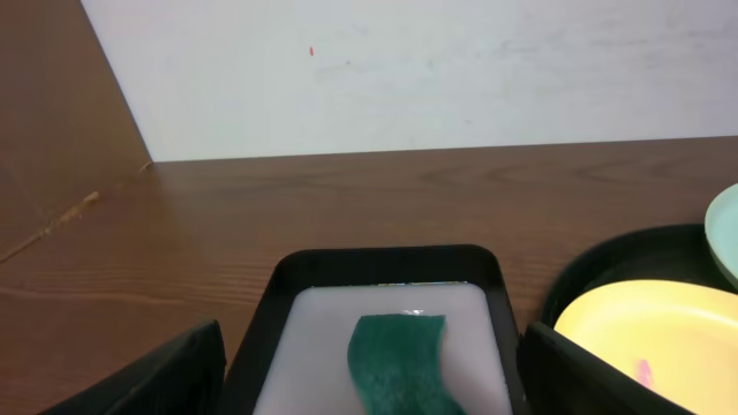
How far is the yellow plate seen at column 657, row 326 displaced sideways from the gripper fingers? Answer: 8.3 in right
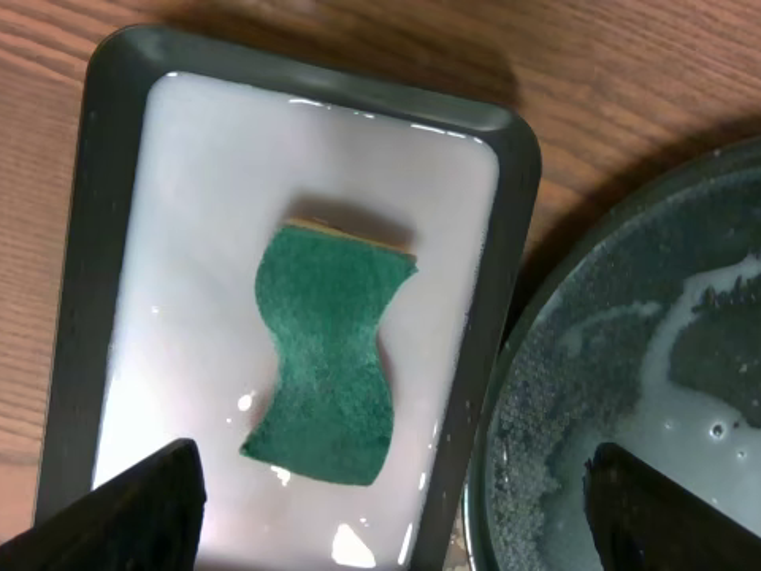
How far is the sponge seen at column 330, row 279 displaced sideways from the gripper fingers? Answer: 1.1 in left
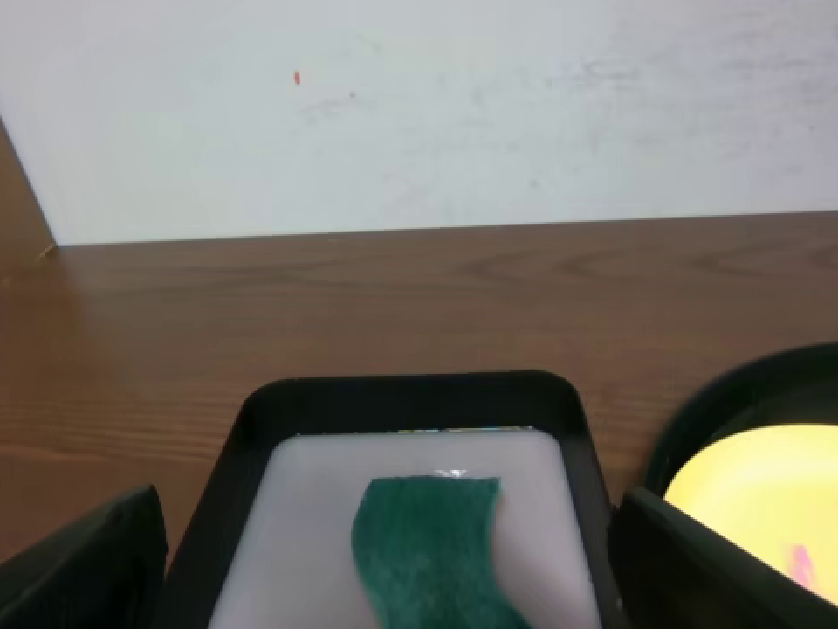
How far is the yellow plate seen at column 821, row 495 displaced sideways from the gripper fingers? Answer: 8.3 in right
